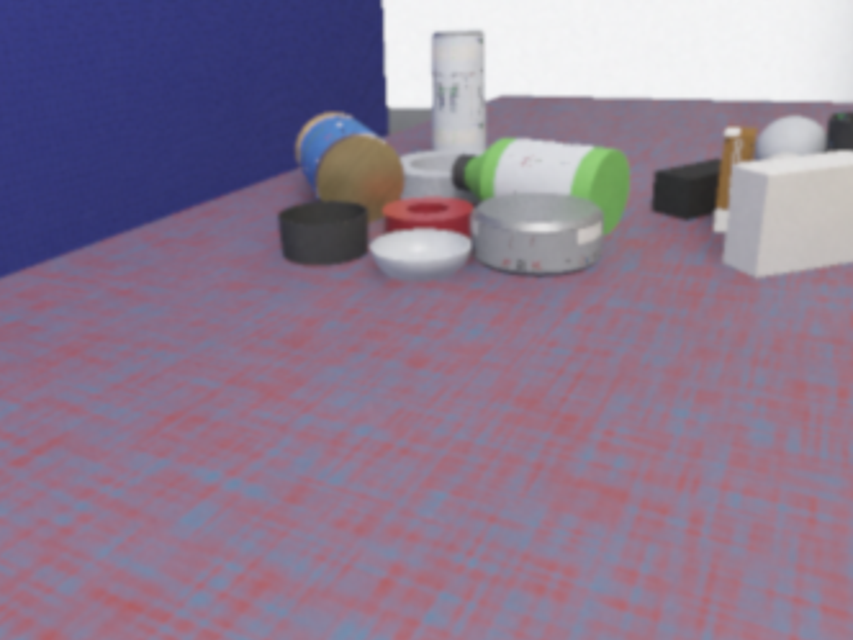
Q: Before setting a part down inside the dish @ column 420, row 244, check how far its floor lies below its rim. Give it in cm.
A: 1.3 centimetres.
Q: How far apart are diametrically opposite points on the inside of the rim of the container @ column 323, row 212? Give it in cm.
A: 6.1 centimetres.
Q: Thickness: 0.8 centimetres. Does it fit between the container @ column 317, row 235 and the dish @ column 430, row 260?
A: Yep.
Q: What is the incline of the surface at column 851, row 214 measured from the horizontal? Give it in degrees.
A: 90 deg.
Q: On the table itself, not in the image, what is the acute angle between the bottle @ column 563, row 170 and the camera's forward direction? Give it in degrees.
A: 50 deg.
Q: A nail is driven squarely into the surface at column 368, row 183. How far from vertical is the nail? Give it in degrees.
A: 90 deg.
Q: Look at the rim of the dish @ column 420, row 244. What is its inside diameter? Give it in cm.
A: 6.2 centimetres.
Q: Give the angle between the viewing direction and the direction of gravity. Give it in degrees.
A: 67 deg.
